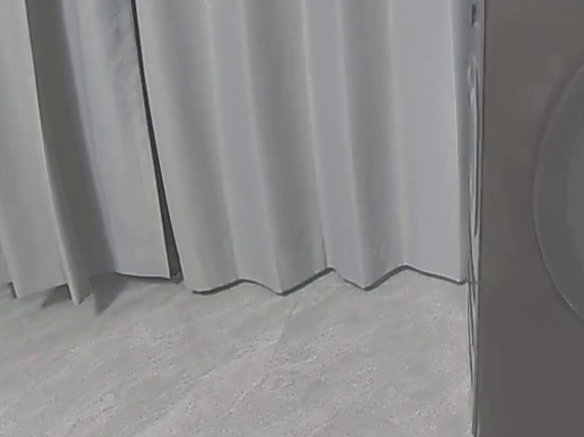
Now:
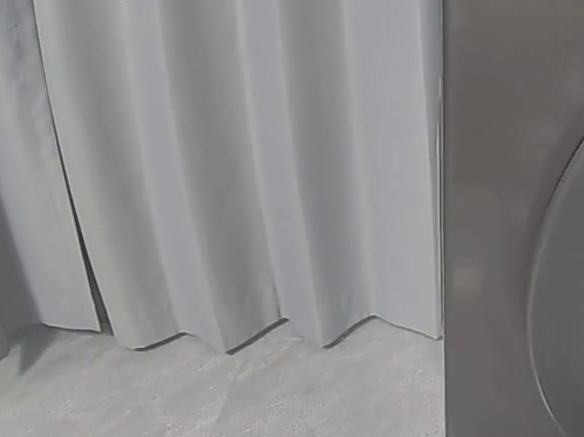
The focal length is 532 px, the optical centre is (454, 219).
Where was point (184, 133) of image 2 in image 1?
[259, 105]
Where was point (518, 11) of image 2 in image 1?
[529, 10]
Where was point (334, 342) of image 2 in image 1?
[373, 285]
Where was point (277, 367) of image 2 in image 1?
[326, 304]
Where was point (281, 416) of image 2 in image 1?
[332, 338]
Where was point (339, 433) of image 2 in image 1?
[382, 350]
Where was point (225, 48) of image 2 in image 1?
[293, 38]
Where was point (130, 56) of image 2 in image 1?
[214, 43]
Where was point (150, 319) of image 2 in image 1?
[215, 266]
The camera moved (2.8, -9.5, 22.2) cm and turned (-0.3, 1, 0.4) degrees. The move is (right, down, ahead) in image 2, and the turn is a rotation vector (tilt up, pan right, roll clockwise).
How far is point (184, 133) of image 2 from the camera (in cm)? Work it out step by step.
Same point in image 1: (259, 105)
Lens distortion: too large to triangulate
Depth by eye ≈ 84.4 cm
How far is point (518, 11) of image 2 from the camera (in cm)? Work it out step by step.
Same point in image 1: (529, 10)
Lens distortion: too large to triangulate
Depth by eye ≈ 31.9 cm
